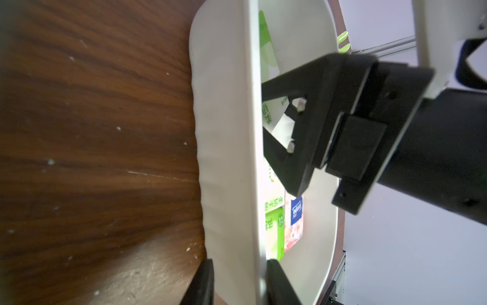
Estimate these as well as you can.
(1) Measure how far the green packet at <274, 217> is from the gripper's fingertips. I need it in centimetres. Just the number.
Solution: 7.1
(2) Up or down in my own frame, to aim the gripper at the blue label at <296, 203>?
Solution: down
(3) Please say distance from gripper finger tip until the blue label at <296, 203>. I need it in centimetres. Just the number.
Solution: 11.7
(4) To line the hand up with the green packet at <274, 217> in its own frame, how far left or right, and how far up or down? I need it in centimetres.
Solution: right: 2.9, down: 2.7
